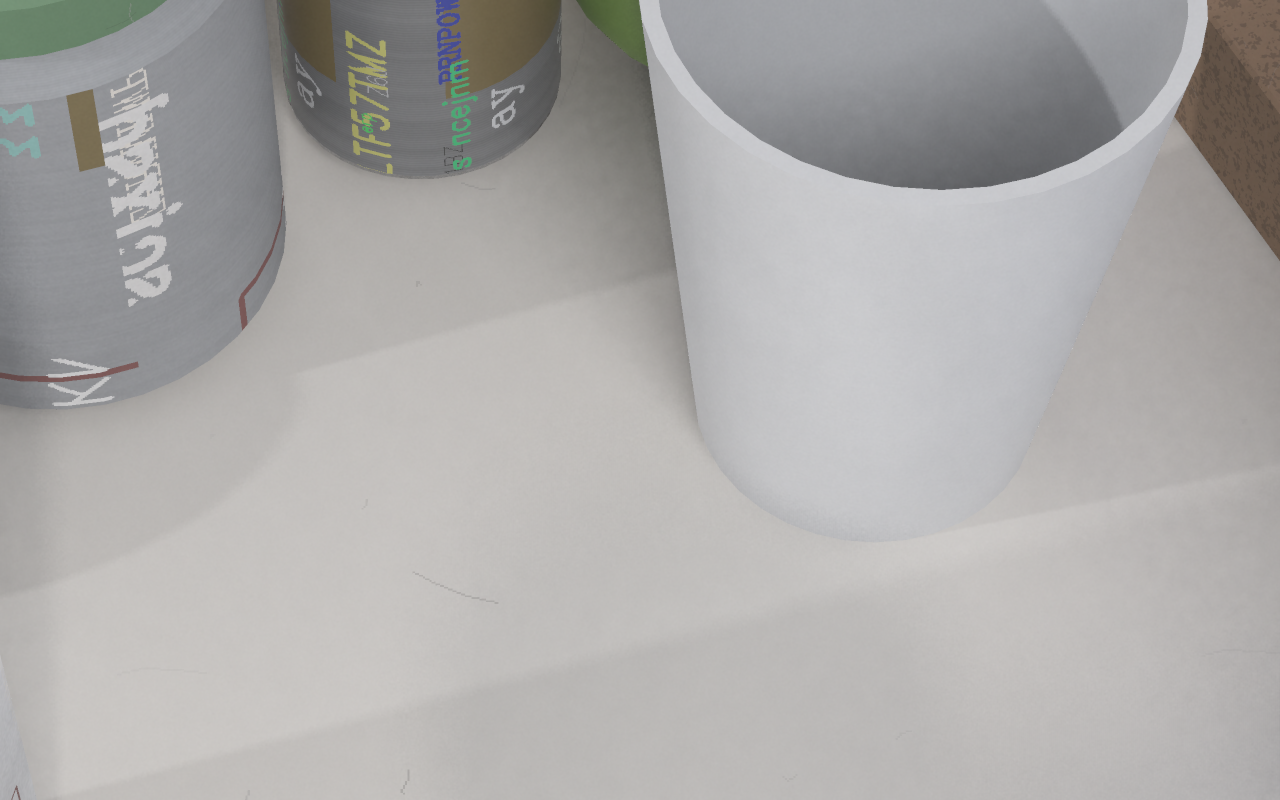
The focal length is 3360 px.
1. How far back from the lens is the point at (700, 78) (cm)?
Estimated at 56 centimeters.
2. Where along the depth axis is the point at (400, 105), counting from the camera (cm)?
I'd estimate 61 centimeters.
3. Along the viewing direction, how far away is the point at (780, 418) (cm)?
56 centimeters.
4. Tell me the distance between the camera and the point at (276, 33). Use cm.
The point at (276, 33) sits about 66 centimeters away.
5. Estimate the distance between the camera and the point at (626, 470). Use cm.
Depth: 60 centimeters.
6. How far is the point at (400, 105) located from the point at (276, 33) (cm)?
Close to 5 centimeters.
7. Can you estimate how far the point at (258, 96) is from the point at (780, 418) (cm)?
Best guess: 10 centimeters.
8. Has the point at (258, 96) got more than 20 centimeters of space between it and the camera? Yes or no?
Yes
